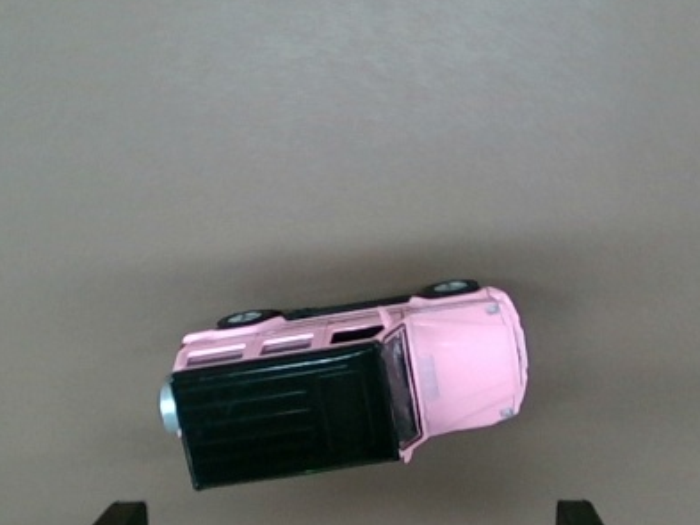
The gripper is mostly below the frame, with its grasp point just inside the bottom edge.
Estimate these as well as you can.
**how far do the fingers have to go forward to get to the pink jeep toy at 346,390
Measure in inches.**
2.5 inches in the pointing direction.

